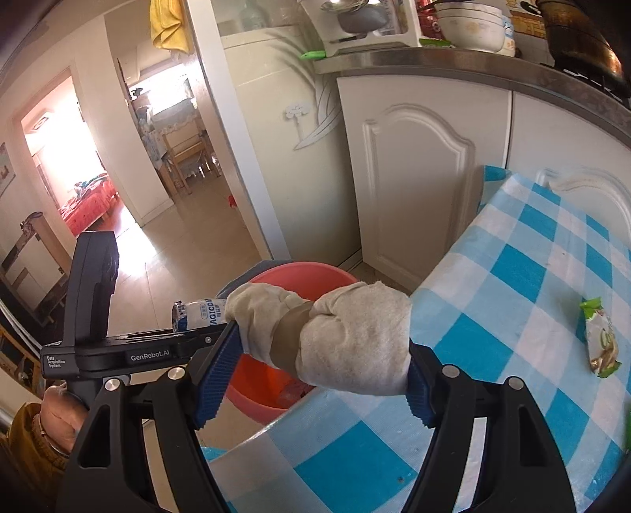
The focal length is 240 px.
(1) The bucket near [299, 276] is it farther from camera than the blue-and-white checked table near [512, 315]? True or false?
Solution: True.
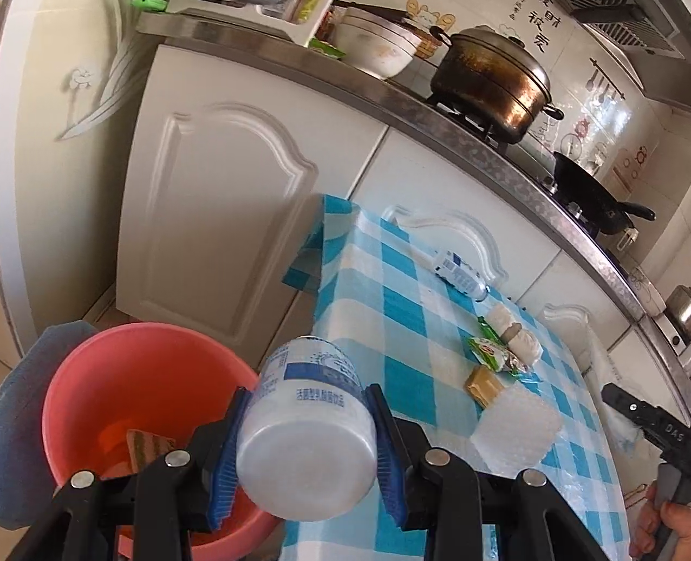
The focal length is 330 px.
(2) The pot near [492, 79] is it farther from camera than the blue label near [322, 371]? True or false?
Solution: True.
